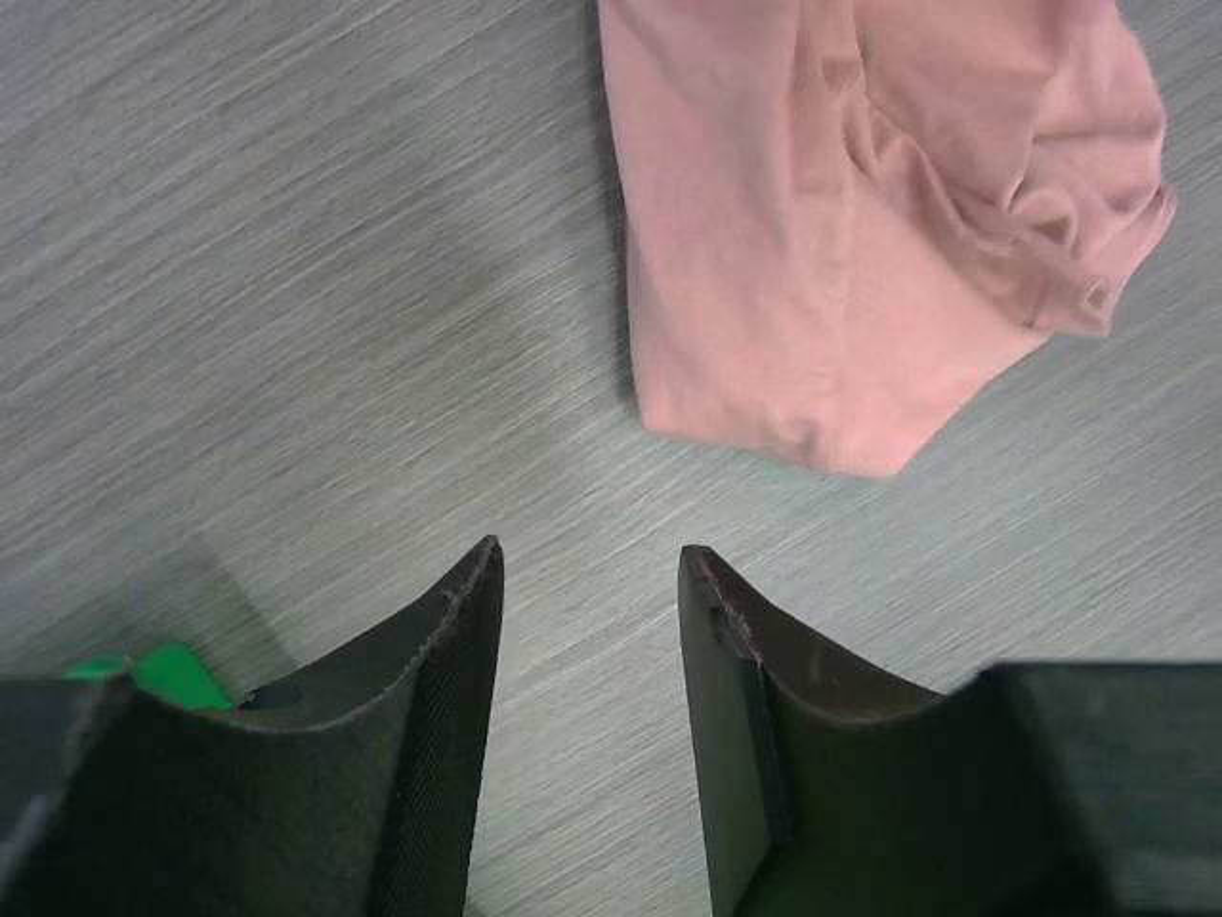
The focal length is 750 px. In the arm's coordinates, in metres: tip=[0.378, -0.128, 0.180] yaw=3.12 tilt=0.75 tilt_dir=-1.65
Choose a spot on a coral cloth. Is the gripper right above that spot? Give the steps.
Coral cloth: pixel (884, 191)
Spot straight below the gripper: (576, 456)
Error right in the image ≈ 0.108 m
Error up in the image ≈ 0.099 m
Image right, in the arm's axes = (cos(yaw), sin(yaw)) = (cos(3.12), sin(3.12)) = (-1.000, 0.022)
Image up, in the arm's axes = (-sin(yaw), cos(yaw)) = (-0.022, -1.000)
Move = error right × image right + error up × image up = 0.108 × (-1.000, 0.022) + 0.099 × (-0.022, -1.000) = (-0.110, -0.097) m
Goal = tip + move = (0.378, -0.128) + (-0.110, -0.097) = (0.268, -0.225) m
Length of the move = √((-0.110)² + (-0.097)²) = 0.147 m
Lined up (within 0.02 m)? 0.147 ≥ 0.02, so no
